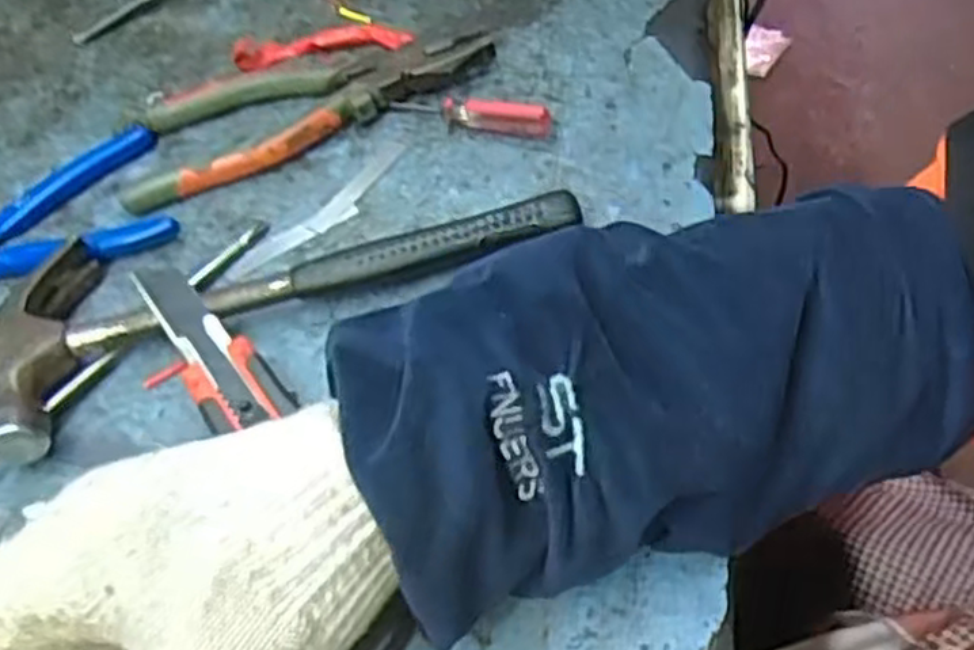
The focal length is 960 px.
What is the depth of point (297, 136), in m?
0.481
